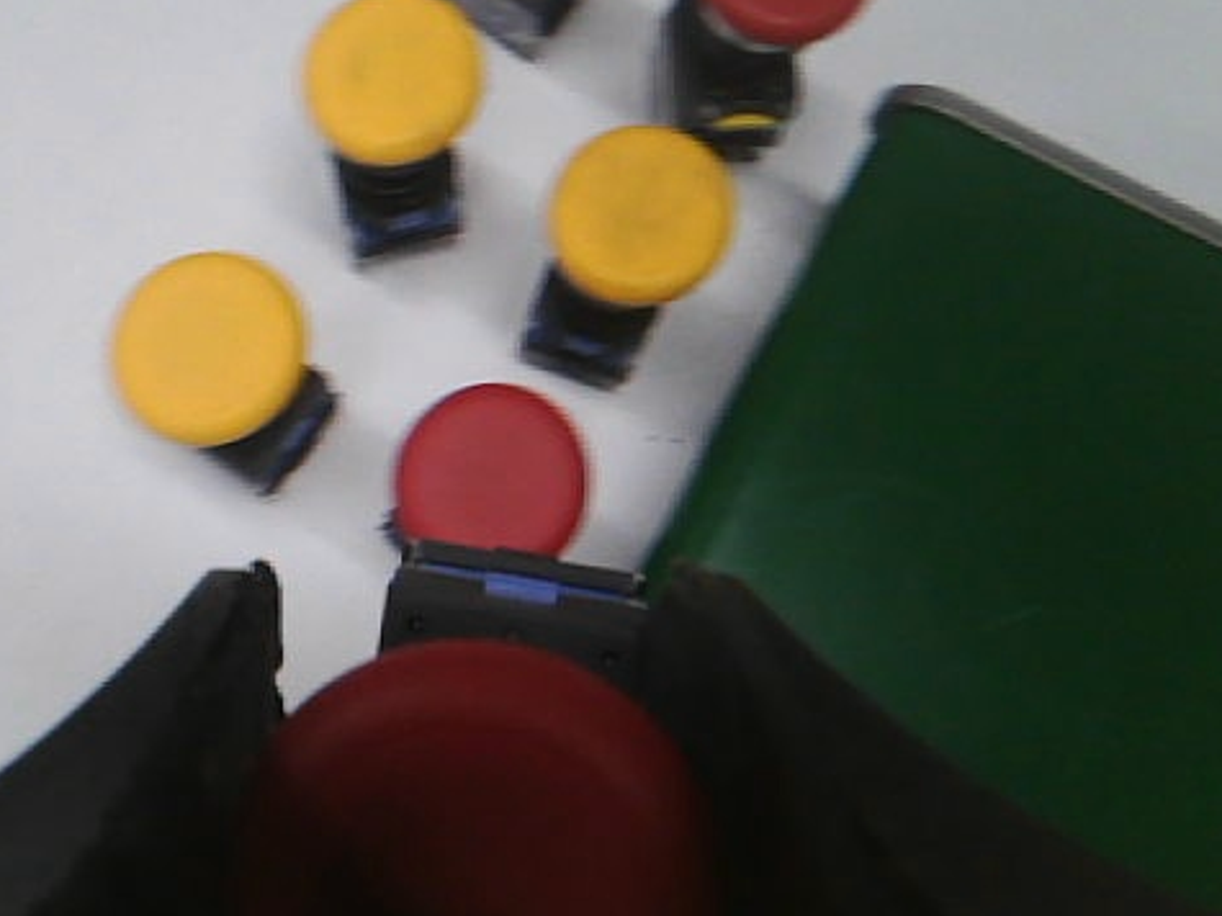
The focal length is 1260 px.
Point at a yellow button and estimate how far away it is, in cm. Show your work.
Position in the image: (394, 63)
Edge pixels: (307, 78), (482, 78)
Size in the image = 482 − 307 = 175 px
Physical size ≈ 3.6 cm
Depth = focal length × physical size / size in the image = 1260 × 3.6 / 175 = 25.9 cm
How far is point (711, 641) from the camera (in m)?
0.11
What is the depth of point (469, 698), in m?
0.10
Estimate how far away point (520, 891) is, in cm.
9.6
